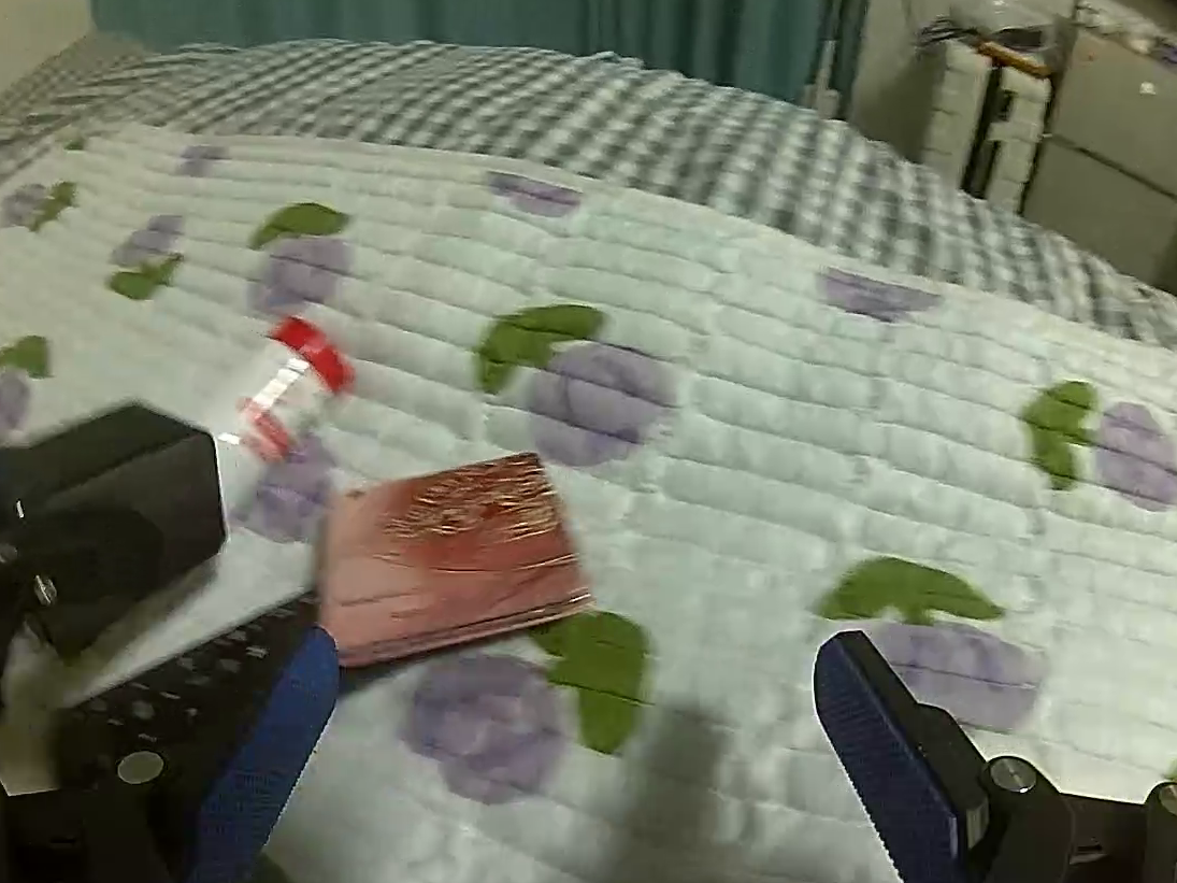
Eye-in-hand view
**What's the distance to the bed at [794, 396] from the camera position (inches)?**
8.0 in

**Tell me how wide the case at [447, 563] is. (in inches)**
2.7 in

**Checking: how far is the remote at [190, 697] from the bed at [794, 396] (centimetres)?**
20.1 cm

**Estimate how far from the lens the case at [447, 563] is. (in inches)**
6.7 in

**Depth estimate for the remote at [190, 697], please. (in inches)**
5.9 in

